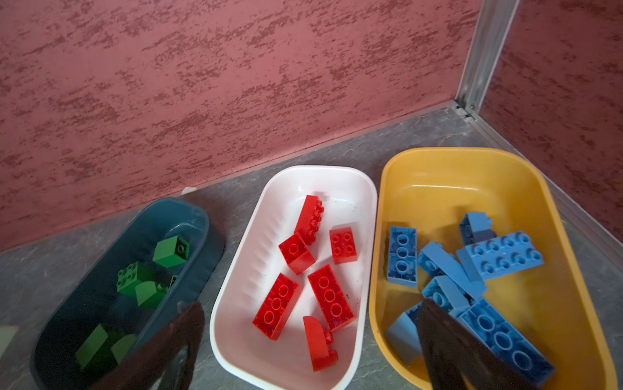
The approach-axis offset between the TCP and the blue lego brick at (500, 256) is 10.0 centimetres.
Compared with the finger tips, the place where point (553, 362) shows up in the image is lower.
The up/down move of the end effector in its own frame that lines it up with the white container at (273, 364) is 18.8 centimetres down.
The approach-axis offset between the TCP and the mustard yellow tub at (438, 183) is 22.6 centimetres.
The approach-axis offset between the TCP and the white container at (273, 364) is 7.6 centimetres.
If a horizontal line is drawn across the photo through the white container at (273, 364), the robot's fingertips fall above it.
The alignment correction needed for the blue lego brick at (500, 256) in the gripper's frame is 19.1 centimetres to the right and 6.4 centimetres down.
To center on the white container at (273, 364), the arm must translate left.
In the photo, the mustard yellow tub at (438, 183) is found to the right of the gripper.
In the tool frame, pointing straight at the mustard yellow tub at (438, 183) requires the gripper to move down.
